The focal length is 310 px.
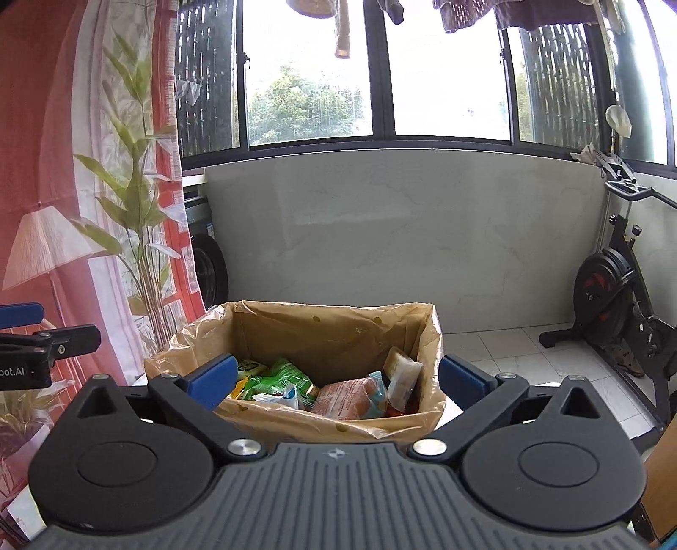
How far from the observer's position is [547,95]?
1.32 metres

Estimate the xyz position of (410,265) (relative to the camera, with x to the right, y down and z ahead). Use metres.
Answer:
(0.364, -0.076, 1.548)

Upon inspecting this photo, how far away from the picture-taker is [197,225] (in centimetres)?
134.3

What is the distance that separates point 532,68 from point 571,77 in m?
0.32

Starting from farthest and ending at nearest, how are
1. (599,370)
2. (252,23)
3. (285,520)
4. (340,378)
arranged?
(252,23), (599,370), (340,378), (285,520)

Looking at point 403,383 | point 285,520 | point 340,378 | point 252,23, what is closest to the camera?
point 285,520

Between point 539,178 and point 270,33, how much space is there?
1.60 meters

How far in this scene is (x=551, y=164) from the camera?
1.29 metres

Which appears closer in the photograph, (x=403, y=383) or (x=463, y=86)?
(x=403, y=383)

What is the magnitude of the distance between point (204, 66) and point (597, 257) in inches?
92.74

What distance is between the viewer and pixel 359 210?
1467 mm

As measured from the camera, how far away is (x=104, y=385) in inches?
2.79

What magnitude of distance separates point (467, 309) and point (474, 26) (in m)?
1.60

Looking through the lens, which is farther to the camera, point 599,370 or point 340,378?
point 599,370

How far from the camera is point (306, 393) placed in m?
0.35

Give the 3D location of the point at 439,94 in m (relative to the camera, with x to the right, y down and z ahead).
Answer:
(0.527, -0.959, 1.369)

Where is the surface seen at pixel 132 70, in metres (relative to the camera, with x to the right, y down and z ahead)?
(-0.512, -0.528, 0.536)

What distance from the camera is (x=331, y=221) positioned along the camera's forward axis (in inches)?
58.94

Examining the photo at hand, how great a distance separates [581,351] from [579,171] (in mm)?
977

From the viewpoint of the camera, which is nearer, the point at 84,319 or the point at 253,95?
the point at 84,319

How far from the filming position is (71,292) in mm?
467

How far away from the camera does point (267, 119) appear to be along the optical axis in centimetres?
146.4

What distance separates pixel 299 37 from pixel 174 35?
0.87 m
